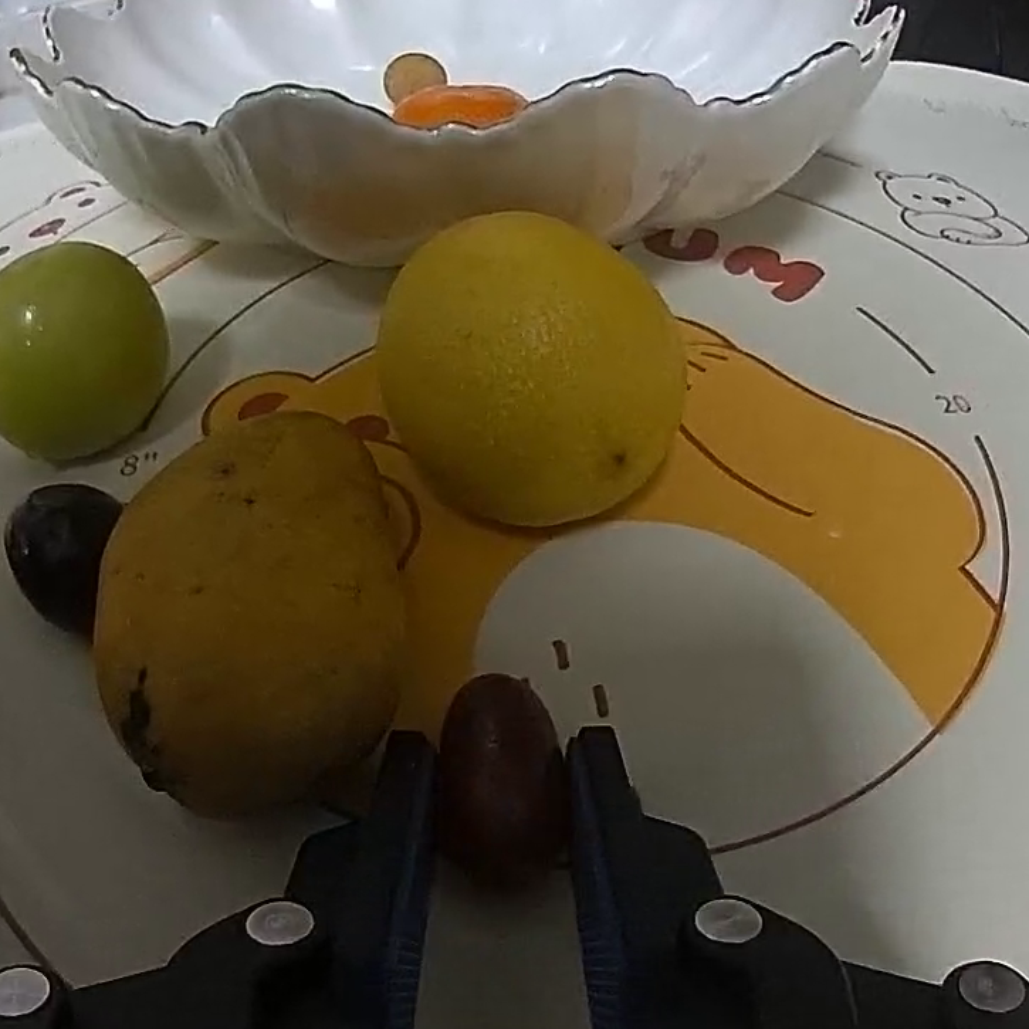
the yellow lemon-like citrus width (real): 5 cm
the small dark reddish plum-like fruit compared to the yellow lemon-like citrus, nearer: the small dark reddish plum-like fruit
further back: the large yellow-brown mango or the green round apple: the green round apple
